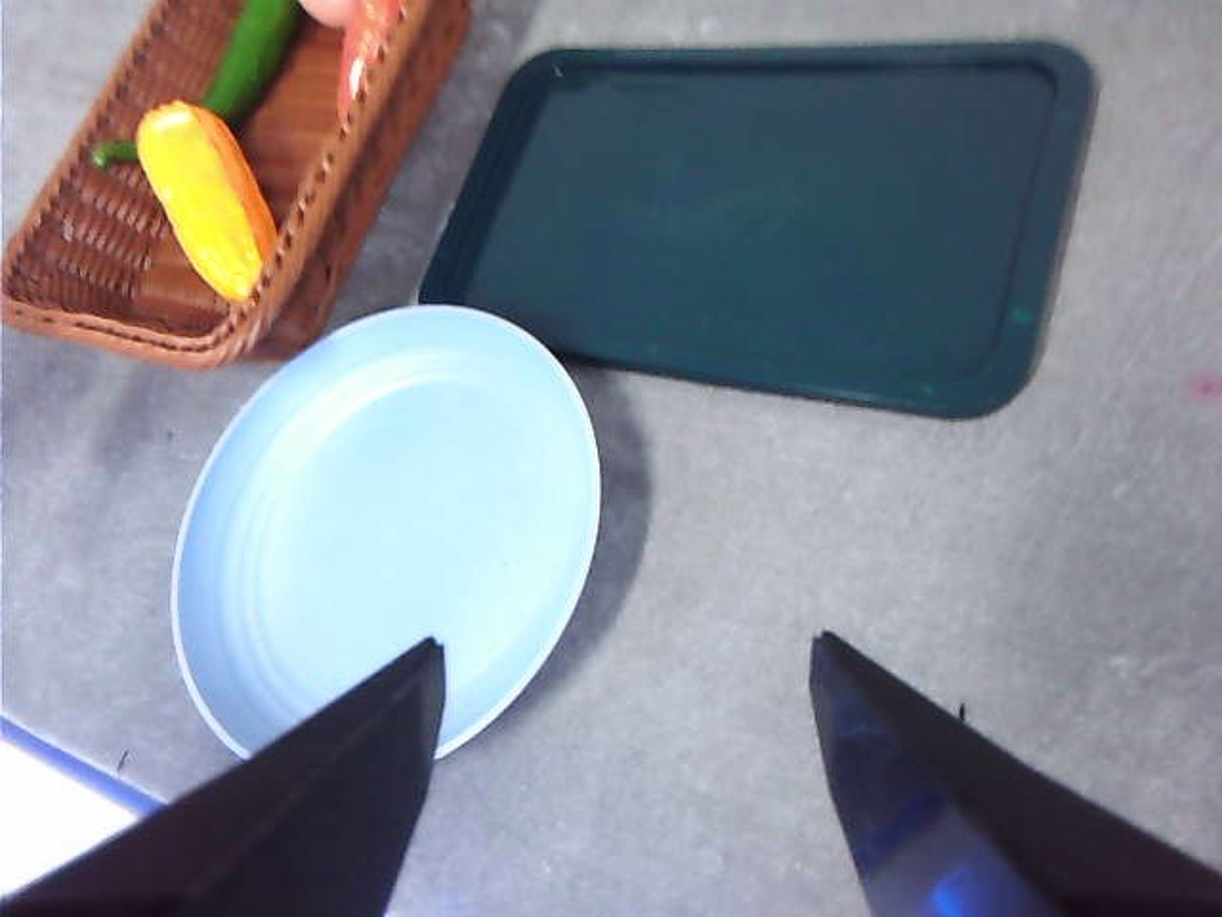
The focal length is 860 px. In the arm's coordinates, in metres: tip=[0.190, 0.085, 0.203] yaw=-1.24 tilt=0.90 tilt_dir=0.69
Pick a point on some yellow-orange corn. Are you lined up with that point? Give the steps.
Yellow-orange corn: at (193, 161)
Where the gripper would land if lowered vertically: (852, 782)
Gap right in the picture ≈ -0.276 m
Gap up in the picture ≈ 0.285 m
Picture right, in the arm's axes = (cos(yaw), sin(yaw)) = (cos(-1.24), sin(-1.24)) = (0.325, -0.946)
Picture up, in the arm's axes = (-sin(yaw), cos(yaw)) = (0.946, 0.325)
Move = gap right × picture right + gap up × picture up = -0.276 × (0.325, -0.946) + 0.285 × (0.946, 0.325) = (0.180, 0.354) m
Target = tip + move = (0.190, 0.085) + (0.180, 0.354) = (0.370, 0.439) m
Distance to move = √(0.180² + 0.354²) = 0.397 m
Lined up (within 0.02 m)? 0.397 ≥ 0.02, so no
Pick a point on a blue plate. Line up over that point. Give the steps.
Blue plate: at (401, 491)
Where the gripper would land if lowered vertically: (852, 782)
Gap right in the picture ≈ -0.181 m
Gap up in the picture ≈ 0.121 m
Picture right, in the arm's axes = (cos(yaw), sin(yaw)) = (cos(-1.24), sin(-1.24)) = (0.325, -0.946)
Picture up, in the arm's axes = (-sin(yaw), cos(yaw)) = (0.946, 0.325)
Move = gap right × picture right + gap up × picture up = -0.181 × (0.325, -0.946) + 0.121 × (0.946, 0.325) = (0.056, 0.211) m
Target = tip + move = (0.190, 0.085) + (0.056, 0.211) = (0.246, 0.296) m
Distance to move = √(0.056² + 0.211²) = 0.218 m
Lined up already (within 0.02 m)? 0.218 ≥ 0.02, so no
